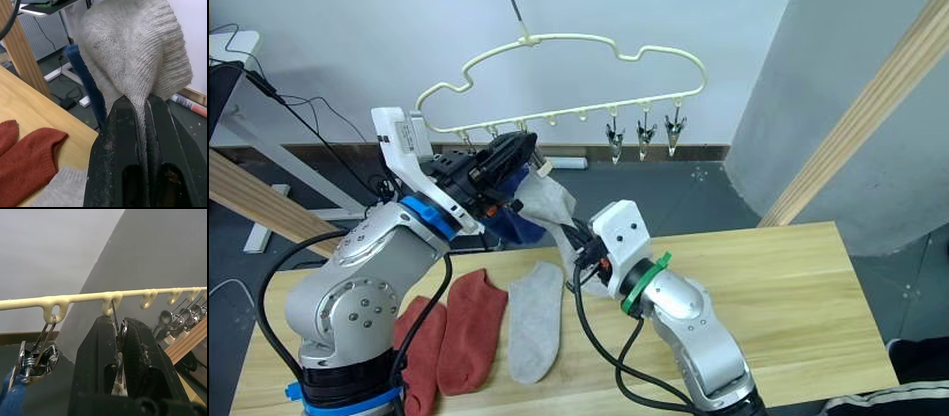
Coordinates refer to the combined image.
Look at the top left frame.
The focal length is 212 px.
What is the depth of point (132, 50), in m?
0.095
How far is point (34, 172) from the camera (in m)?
0.259
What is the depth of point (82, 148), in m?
0.285
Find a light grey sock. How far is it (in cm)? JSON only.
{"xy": [134, 51], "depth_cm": 9.5}
